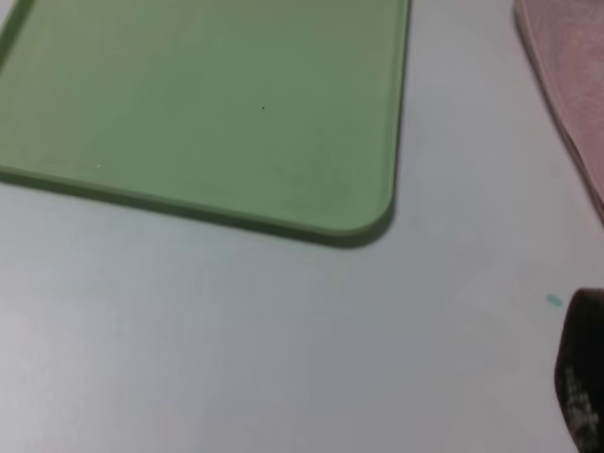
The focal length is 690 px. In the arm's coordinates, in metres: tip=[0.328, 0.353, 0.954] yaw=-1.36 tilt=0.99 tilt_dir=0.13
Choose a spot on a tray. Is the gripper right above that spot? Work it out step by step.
Tray: pixel (197, 57)
Where the gripper would land: below the image
Gap right in the image ≈ -0.006 m
Gap up in the image ≈ 0.272 m
Image right, in the arm's axes = (cos(yaw), sin(yaw)) = (cos(-1.36), sin(-1.36)) = (0.209, -0.978)
Image up, in the arm's axes = (-sin(yaw), cos(yaw)) = (0.978, 0.209)
Move = gap right * image right + gap up * image up = -0.006 * (0.209, -0.978) + 0.272 * (0.978, 0.209) = (0.265, 0.063) m
Goal = tip + move = (0.328, 0.353) + (0.265, 0.063) = (0.593, 0.416) m
Length of the move = sqrt(0.265^2 + 0.063^2) = 0.272 m
Lined up (within 0.02 m)? 0.272 >= 0.02, so no
